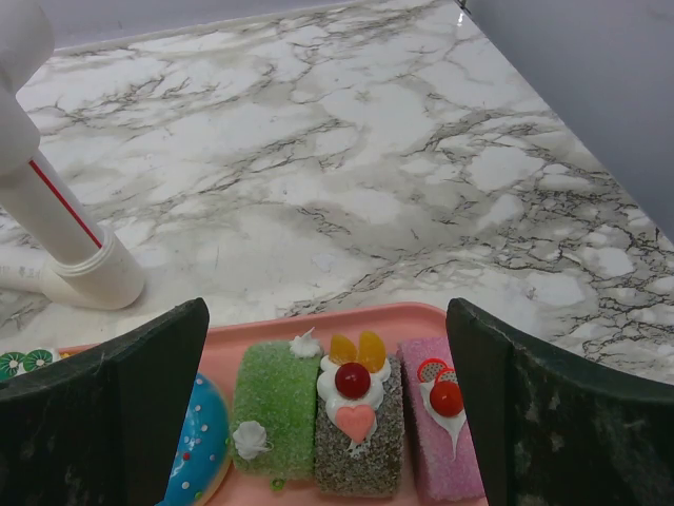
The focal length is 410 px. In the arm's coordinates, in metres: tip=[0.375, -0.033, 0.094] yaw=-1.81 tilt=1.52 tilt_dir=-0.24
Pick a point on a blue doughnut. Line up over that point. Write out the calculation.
Blue doughnut: at (200, 452)
Where the gripper would land: (328, 338)
Error right in the image ≈ -0.055 m
Error up in the image ≈ -0.037 m
Image right, in the arm's axes = (cos(yaw), sin(yaw)) = (cos(-1.81), sin(-1.81)) = (-0.237, -0.972)
Image up, in the arm's axes = (-sin(yaw), cos(yaw)) = (0.972, -0.237)
Move = error right × image right + error up × image up = -0.055 × (-0.237, -0.972) + (-0.037) × (0.972, -0.237) = (-0.023, 0.062) m
New position = tip + move = (0.375, -0.033) + (-0.023, 0.062) = (0.352, 0.029) m
Distance to move = √((-0.023)² + 0.062²) = 0.066 m
Lined up already (within 0.02 m)? 0.066 ≥ 0.02, so no
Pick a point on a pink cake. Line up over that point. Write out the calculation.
Pink cake: at (443, 432)
Where the gripper would land: (328, 338)
Error right in the image ≈ 0.046 m
Error up in the image ≈ -0.032 m
Image right, in the arm's axes = (cos(yaw), sin(yaw)) = (cos(-1.81), sin(-1.81)) = (-0.237, -0.972)
Image up, in the arm's axes = (-sin(yaw), cos(yaw)) = (0.972, -0.237)
Move = error right × image right + error up × image up = 0.046 × (-0.237, -0.972) + (-0.032) × (0.972, -0.237) = (-0.042, -0.037) m
New position = tip + move = (0.375, -0.033) + (-0.042, -0.037) = (0.333, -0.070) m
Distance to move = √((-0.042)² + (-0.037)²) = 0.056 m
Lined up already (within 0.02 m)? 0.056 ≥ 0.02, so no
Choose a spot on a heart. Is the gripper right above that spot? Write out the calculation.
Heart: at (356, 428)
Where the gripper would land: (328, 338)
Error right in the image ≈ 0.010 m
Error up in the image ≈ -0.034 m
Image right, in the arm's axes = (cos(yaw), sin(yaw)) = (cos(-1.81), sin(-1.81)) = (-0.237, -0.972)
Image up, in the arm's axes = (-sin(yaw), cos(yaw)) = (0.972, -0.237)
Move = error right × image right + error up × image up = 0.010 × (-0.237, -0.972) + (-0.034) × (0.972, -0.237) = (-0.035, -0.002) m
New position = tip + move = (0.375, -0.033) + (-0.035, -0.002) = (0.340, -0.035) m
Distance to move = √((-0.035)² + (-0.002)²) = 0.035 m
Lined up (within 0.02 m)? 0.035 ≥ 0.02, so no
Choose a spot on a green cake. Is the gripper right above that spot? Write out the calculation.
Green cake: at (275, 395)
Where the gripper would land: (328, 338)
Error right in the image ≈ -0.021 m
Error up in the image ≈ -0.020 m
Image right, in the arm's axes = (cos(yaw), sin(yaw)) = (cos(-1.81), sin(-1.81)) = (-0.237, -0.972)
Image up, in the arm's axes = (-sin(yaw), cos(yaw)) = (0.972, -0.237)
Move = error right × image right + error up × image up = -0.021 × (-0.237, -0.972) + (-0.020) × (0.972, -0.237) = (-0.014, 0.025) m
New position = tip + move = (0.375, -0.033) + (-0.014, 0.025) = (0.361, -0.008) m
Distance to move = √((-0.014)² + 0.025²) = 0.029 m
Lined up (within 0.02 m)? 0.029 ≥ 0.02, so no
